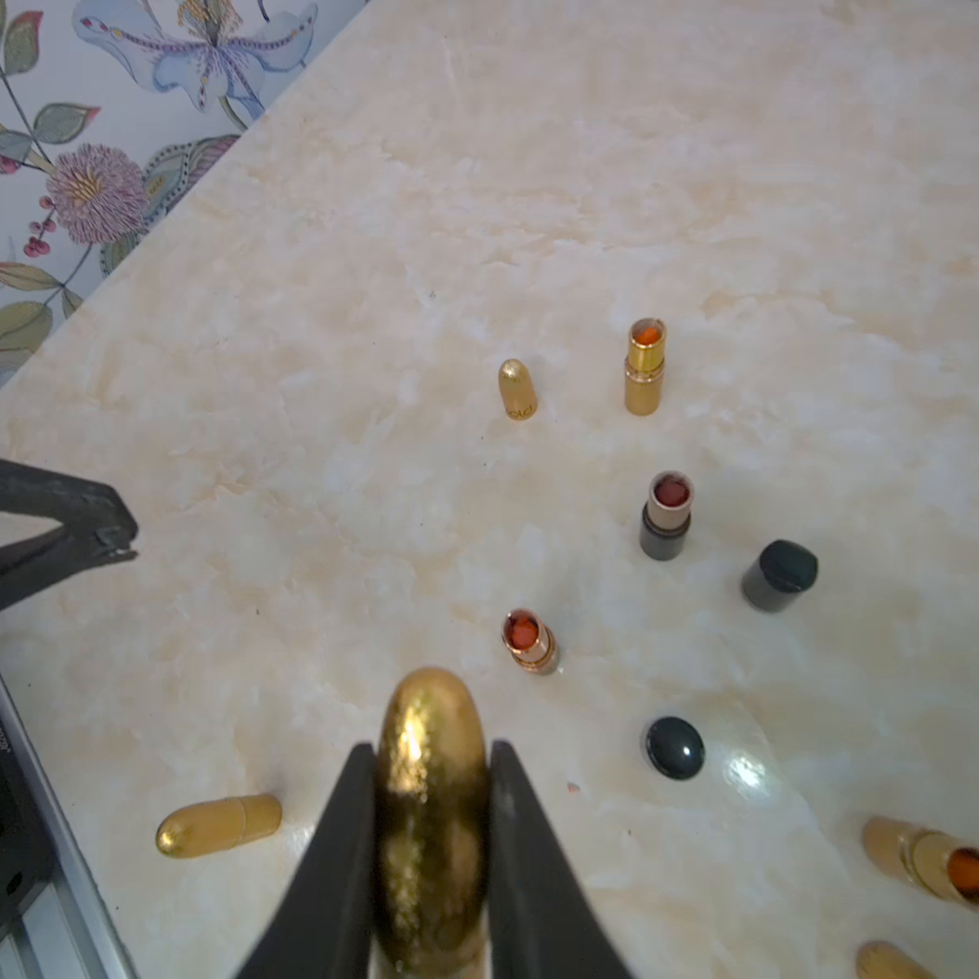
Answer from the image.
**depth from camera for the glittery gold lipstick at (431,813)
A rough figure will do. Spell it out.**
eighty millimetres

